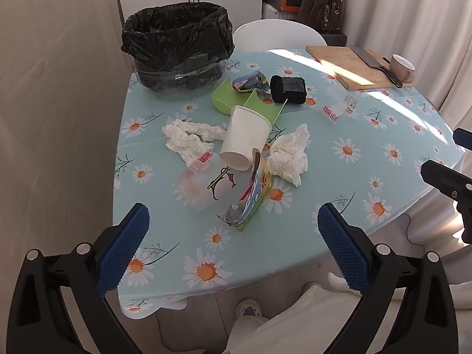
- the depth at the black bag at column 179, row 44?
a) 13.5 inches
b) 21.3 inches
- a) 13.5 inches
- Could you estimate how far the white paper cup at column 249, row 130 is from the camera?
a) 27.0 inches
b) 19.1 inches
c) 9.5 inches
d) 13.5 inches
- d) 13.5 inches
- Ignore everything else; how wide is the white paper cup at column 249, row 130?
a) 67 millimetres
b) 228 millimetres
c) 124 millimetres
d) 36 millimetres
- a) 67 millimetres
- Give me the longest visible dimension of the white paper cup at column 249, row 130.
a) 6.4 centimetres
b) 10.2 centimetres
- b) 10.2 centimetres
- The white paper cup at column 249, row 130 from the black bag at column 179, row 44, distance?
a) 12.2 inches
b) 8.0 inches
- b) 8.0 inches
